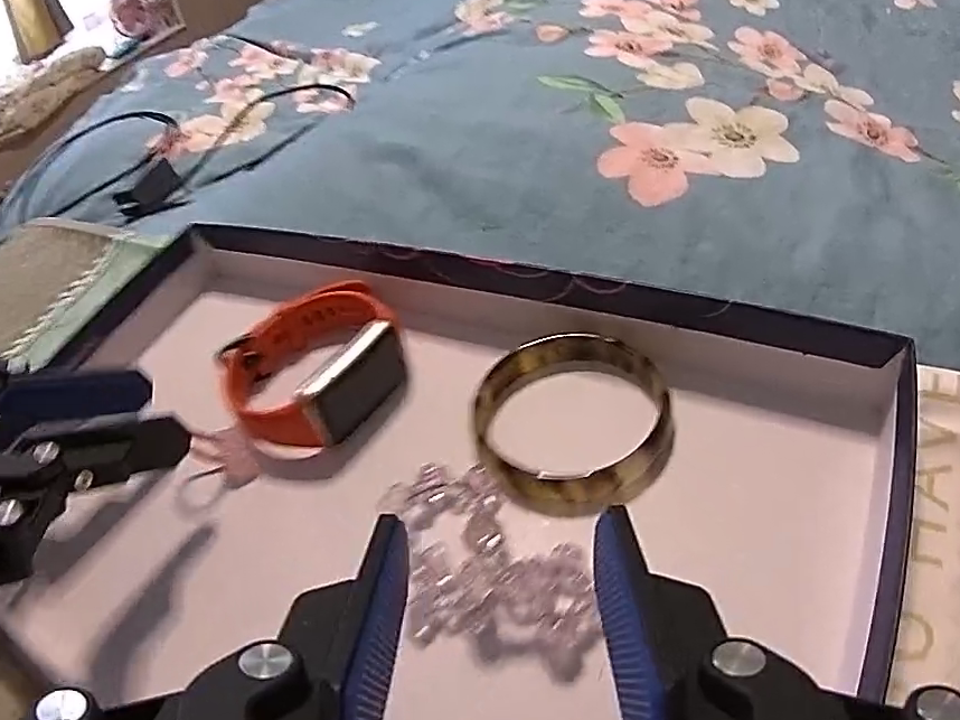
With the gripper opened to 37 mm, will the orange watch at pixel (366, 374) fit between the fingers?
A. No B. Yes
A.
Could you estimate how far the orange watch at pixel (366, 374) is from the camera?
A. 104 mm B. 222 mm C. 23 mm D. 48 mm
B.
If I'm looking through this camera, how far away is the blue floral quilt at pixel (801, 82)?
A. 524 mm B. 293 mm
A.
